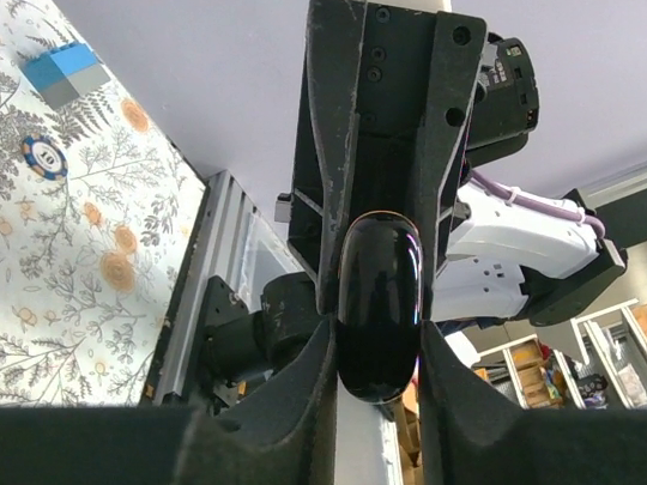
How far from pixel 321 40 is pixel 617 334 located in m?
4.42

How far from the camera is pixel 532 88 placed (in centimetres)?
28.0

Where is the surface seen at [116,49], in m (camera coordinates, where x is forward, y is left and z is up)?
(0.654, 0.242, 0.229)

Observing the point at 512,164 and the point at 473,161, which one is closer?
the point at 473,161

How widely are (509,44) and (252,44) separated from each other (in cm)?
44.6

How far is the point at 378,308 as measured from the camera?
128mm

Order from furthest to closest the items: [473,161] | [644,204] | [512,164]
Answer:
[644,204] → [512,164] → [473,161]

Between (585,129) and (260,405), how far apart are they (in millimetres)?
792

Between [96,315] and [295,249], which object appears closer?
[295,249]

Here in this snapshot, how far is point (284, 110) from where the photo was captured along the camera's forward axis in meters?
0.72

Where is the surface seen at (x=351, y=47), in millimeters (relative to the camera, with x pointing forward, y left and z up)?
(195, -11, 73)

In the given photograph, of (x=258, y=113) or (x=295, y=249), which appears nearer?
(x=295, y=249)

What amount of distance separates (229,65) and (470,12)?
31.0 cm

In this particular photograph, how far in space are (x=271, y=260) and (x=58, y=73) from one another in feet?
1.26

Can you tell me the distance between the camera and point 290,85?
2.289 feet

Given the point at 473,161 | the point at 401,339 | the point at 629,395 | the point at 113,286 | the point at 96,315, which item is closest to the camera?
the point at 401,339

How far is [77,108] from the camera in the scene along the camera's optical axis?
20.97 inches

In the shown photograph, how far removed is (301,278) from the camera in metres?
0.51

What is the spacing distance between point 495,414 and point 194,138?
2.354 feet

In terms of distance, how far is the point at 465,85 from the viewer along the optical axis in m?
0.19

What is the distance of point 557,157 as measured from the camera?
2.519 ft

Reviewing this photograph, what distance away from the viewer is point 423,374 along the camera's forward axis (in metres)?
0.12

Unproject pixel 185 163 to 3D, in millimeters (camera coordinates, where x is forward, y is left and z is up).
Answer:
(677, 170, 99)
